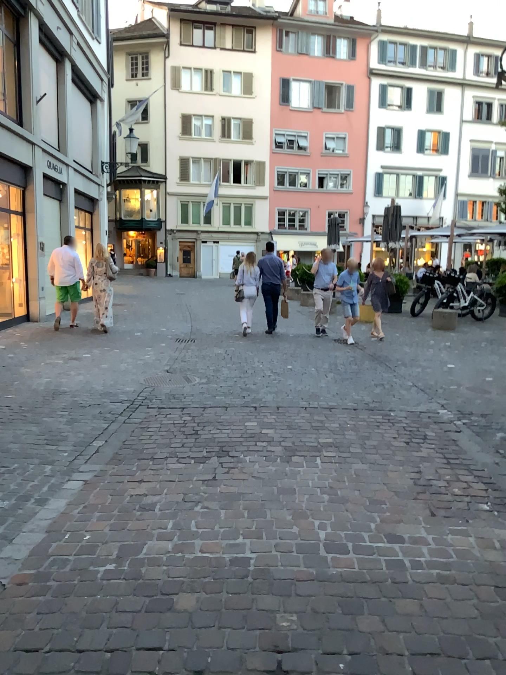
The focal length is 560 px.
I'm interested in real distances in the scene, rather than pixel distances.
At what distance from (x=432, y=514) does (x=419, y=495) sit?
24 cm

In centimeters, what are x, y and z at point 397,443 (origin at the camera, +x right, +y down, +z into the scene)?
(111, 86, 422)

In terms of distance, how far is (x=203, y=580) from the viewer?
2.34m

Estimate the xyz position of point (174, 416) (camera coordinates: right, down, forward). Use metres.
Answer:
(-0.69, 0.76, 4.91)

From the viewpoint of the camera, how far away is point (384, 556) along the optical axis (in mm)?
2533

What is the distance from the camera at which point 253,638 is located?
198 cm

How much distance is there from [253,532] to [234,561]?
0.29 metres

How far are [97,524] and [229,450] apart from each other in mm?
1321

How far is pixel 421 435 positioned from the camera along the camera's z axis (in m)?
4.42

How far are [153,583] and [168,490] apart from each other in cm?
98

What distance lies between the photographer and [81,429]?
4496 millimetres

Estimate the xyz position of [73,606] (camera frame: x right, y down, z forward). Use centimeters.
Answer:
(-70, 109, 219)

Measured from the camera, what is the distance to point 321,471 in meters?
3.59

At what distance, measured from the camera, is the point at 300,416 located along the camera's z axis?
487 centimetres

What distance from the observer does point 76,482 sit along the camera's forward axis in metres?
3.44

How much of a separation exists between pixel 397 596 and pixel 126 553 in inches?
48.0

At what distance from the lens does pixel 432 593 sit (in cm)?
225
